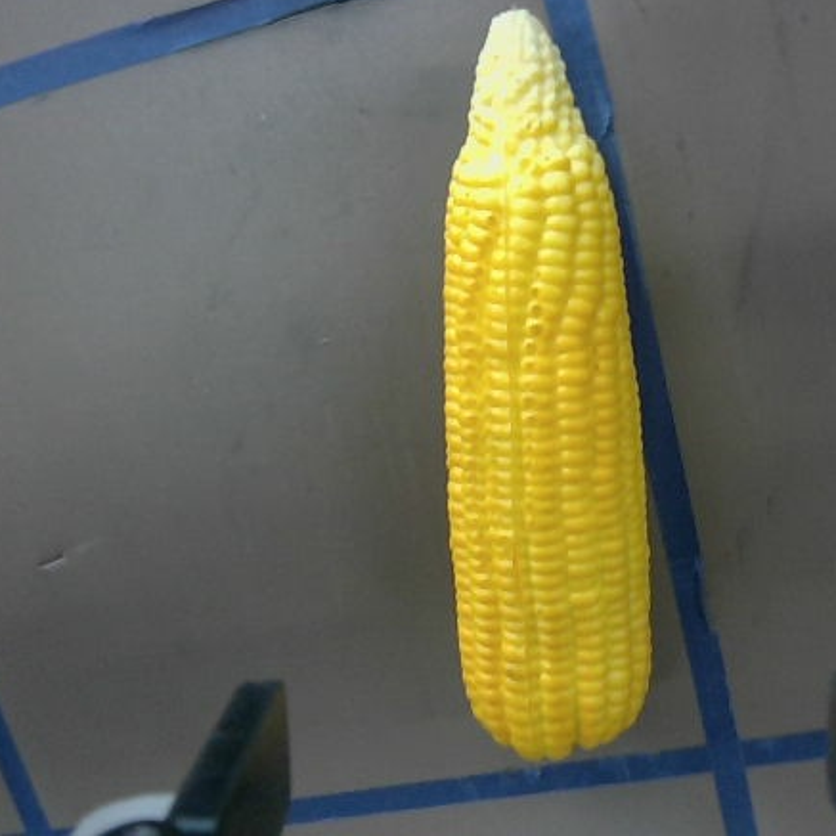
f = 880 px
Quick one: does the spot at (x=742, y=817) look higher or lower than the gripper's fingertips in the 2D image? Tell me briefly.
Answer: In the 2D image, the spot at (x=742, y=817) appears lower than the gripper's fingertips.
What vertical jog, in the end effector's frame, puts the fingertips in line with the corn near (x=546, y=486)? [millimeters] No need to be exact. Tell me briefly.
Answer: Move 27 mm up.
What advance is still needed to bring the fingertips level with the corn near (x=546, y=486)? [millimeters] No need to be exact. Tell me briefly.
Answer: Approx. 50 mm.
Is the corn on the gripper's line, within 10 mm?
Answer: No.
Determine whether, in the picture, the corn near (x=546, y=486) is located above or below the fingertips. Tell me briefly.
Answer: In the picture, the corn near (x=546, y=486) is above the fingertips.
